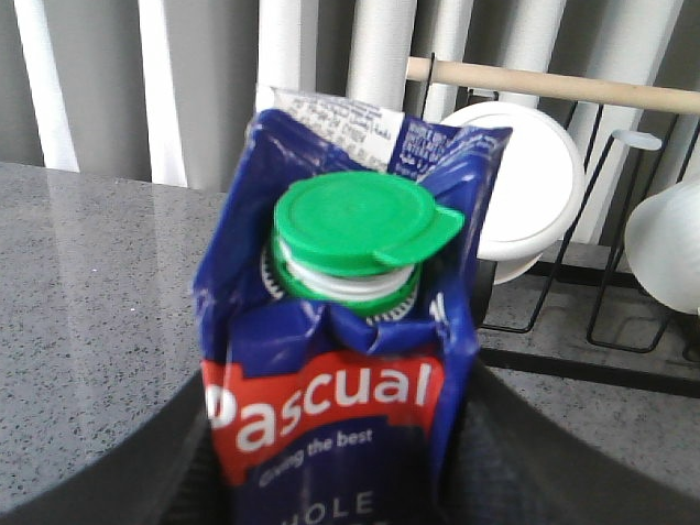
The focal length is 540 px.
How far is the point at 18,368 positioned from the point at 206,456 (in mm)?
306

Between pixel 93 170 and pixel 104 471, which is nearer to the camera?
pixel 104 471

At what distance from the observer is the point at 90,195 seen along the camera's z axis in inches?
20.57

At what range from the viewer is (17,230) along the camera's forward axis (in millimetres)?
456

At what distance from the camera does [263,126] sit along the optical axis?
9.3 cm

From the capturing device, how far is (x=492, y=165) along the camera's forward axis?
0.10 m

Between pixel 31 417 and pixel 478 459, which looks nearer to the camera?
pixel 478 459

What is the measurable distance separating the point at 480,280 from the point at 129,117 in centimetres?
42.2

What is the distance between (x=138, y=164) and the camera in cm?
57.5

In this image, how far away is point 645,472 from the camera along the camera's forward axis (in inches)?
11.99

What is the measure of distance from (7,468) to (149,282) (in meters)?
0.17

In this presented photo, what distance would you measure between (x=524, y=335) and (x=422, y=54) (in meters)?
0.24

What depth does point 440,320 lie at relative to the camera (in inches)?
3.41

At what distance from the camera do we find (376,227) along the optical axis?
0.268 feet

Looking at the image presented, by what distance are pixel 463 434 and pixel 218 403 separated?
4.0cm

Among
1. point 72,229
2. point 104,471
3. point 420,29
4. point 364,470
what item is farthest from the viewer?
point 72,229

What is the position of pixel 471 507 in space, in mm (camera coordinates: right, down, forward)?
(19, 39, 89)

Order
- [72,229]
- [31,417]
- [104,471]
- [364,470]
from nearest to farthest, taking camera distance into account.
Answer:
[104,471]
[364,470]
[31,417]
[72,229]

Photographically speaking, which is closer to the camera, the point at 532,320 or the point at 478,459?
the point at 478,459

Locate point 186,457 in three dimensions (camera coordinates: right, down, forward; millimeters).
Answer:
(-22, 26, 73)

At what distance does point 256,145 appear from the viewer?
91mm

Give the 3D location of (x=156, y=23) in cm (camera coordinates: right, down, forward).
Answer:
(-16.6, -20.5, 45.9)

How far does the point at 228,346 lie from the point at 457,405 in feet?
0.13
